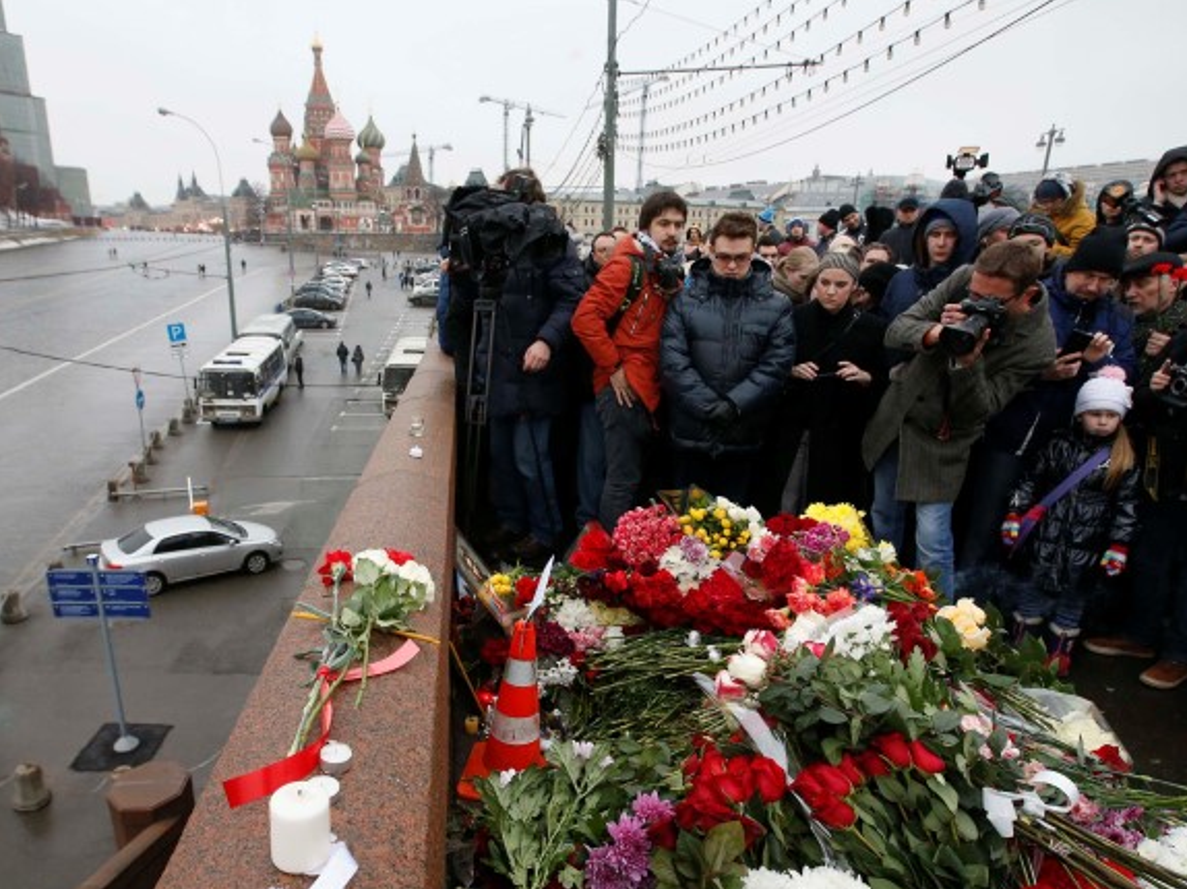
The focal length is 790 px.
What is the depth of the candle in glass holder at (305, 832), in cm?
149.8
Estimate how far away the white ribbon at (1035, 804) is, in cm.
177.8
